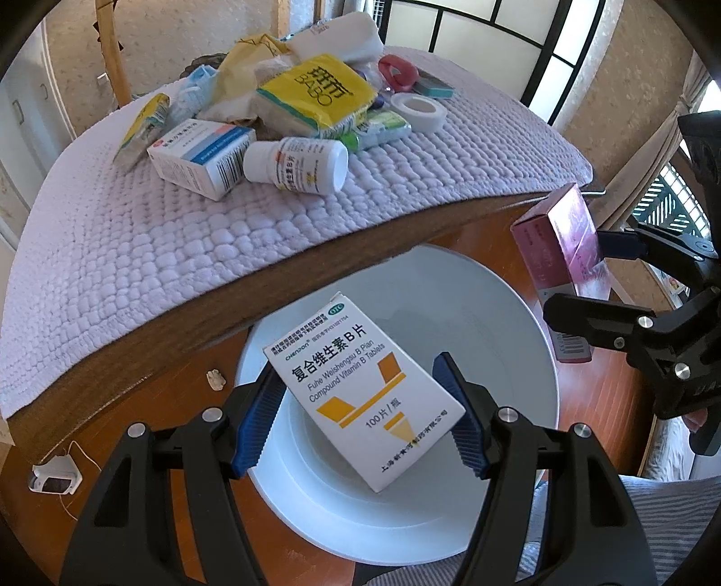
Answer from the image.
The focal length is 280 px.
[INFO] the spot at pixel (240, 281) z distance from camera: 133mm
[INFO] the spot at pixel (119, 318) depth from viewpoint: 111mm
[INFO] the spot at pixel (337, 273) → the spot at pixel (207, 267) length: 69mm
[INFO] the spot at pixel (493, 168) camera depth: 193mm
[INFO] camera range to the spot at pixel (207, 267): 131mm
